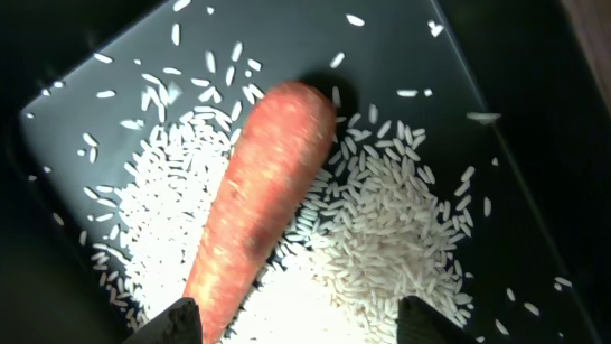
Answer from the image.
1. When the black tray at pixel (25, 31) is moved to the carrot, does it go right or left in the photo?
right
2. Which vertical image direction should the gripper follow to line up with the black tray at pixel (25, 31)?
up
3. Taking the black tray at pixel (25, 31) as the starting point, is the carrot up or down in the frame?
down
